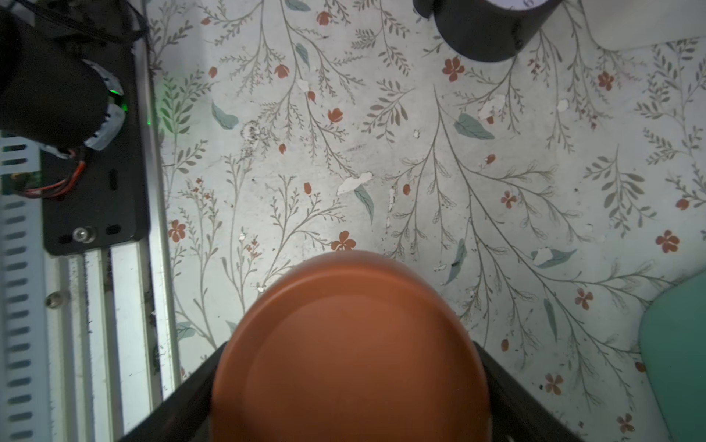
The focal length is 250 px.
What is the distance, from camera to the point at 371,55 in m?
0.209

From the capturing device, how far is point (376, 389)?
6.6 cm

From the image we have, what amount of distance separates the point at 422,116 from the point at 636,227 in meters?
0.185

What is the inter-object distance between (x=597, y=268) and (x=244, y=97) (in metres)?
0.306

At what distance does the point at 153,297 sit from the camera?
188mm

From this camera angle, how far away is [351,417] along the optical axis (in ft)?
0.216

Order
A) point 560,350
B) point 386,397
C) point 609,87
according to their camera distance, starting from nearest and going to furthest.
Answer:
point 386,397, point 560,350, point 609,87

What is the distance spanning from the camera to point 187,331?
184mm

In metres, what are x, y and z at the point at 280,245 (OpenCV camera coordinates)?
(-0.054, 0.021, 0.191)

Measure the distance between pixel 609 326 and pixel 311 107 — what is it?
0.277 m

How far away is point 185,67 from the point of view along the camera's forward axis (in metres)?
0.208

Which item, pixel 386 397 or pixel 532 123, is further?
pixel 532 123

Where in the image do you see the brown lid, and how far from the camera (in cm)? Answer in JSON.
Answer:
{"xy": [350, 356], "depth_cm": 6.6}

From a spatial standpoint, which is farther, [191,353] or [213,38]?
[213,38]

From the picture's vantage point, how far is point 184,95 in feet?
0.672

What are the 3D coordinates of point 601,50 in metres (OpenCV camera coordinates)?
(0.212, -0.130, 0.208)

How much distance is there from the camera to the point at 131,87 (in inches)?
7.82

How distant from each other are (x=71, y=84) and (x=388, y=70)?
22.1 centimetres
